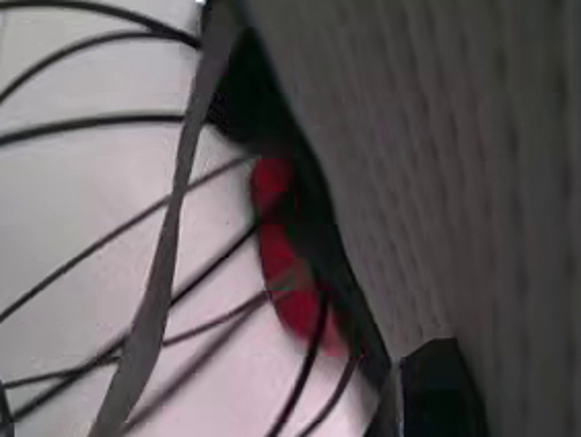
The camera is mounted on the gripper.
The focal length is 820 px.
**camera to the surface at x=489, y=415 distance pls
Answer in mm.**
Looks like 68mm.

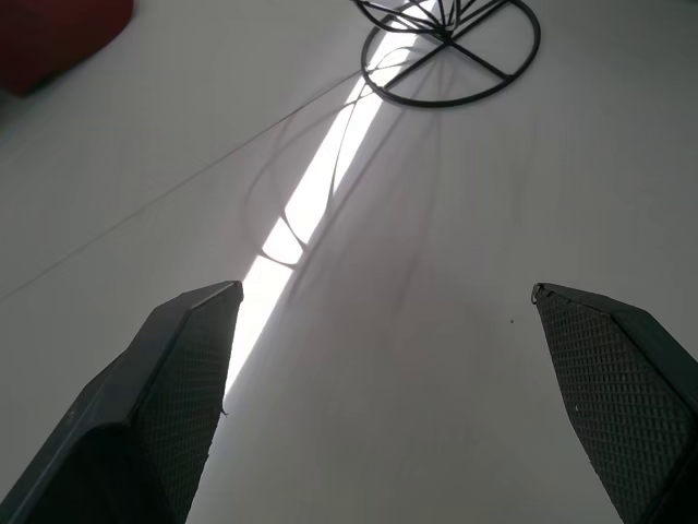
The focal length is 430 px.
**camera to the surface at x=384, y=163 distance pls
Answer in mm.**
Looks like 246mm.

